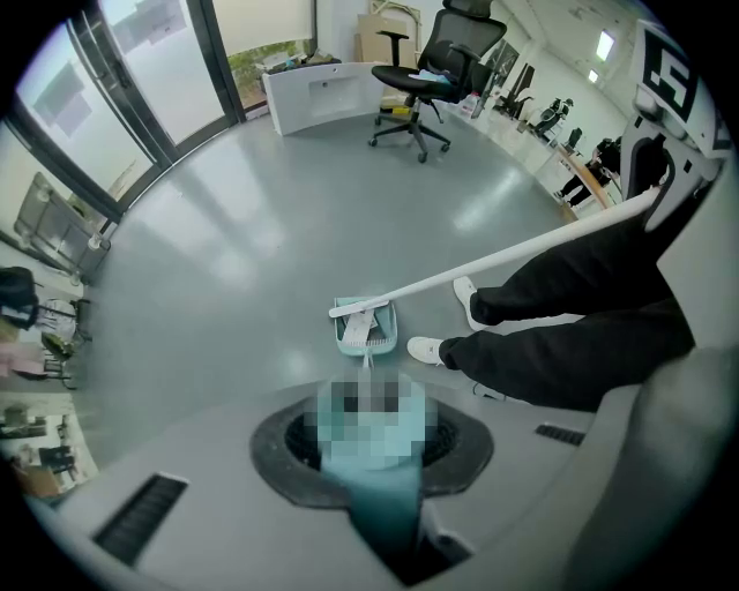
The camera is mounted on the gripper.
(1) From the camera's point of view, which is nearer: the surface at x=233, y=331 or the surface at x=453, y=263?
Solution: surface at x=233, y=331
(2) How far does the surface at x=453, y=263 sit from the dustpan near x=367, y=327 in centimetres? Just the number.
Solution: 55.6
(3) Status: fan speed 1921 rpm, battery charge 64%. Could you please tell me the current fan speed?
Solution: 1921 rpm
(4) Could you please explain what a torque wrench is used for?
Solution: A torque wrench is used to tighten bolts or nuts to a set amount of torque.
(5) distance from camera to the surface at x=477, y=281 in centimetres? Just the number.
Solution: 84.4
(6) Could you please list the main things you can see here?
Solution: Dustpan, long white pole, office chair, glass doors, person's legs
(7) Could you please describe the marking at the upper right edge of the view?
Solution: It is a blocky black-and-white square pattern.
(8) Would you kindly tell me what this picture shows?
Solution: It is a wide fisheye view of a room with a grey floor, where a teal dustpan sits near a person in black trousers and white shoes, with an office chair and glass doors beyond.
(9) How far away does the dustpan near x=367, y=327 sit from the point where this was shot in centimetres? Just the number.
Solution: 68.9
